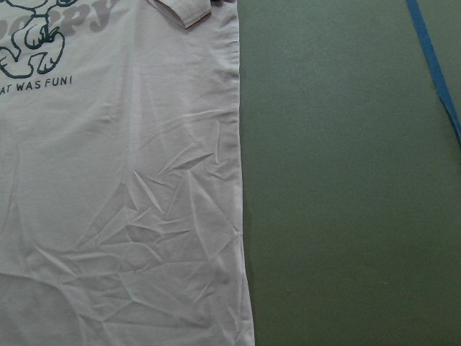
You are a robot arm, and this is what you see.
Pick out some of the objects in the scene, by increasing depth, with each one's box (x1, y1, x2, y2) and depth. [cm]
1. blue tape strip: [406, 0, 461, 148]; 29.8 cm
2. white t-shirt: [0, 0, 254, 346]; 32.2 cm

